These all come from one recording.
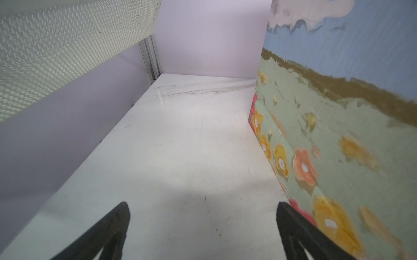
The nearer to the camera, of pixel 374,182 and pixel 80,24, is pixel 374,182.
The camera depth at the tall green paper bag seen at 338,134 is 10 cm.
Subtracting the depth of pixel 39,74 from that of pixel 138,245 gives 6 cm.
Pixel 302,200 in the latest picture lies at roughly 16 cm from the camera.
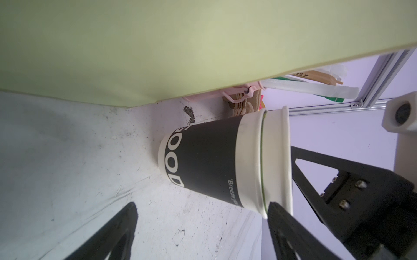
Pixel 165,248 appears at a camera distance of 19 cm.
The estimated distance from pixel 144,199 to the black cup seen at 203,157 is 9 cm.
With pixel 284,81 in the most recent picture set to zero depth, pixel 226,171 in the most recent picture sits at -8 cm.
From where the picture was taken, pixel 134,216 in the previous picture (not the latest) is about 18 cm away.
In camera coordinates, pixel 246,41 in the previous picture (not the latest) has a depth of 37 cm.
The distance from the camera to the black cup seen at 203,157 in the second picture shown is 12 cm.
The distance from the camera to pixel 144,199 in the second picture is 17 cm.
